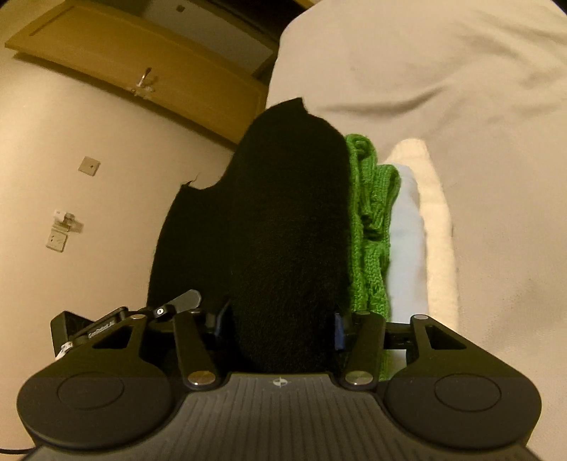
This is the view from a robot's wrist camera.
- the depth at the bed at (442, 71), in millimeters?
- 237 millimeters
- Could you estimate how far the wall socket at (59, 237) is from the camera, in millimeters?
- 794 millimeters
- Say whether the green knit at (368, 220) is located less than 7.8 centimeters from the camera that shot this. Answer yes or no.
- no
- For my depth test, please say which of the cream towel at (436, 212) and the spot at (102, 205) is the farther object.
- the spot at (102, 205)
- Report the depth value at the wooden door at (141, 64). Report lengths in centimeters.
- 109.2 centimeters
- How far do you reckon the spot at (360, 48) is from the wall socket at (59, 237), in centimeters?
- 119.8 centimeters
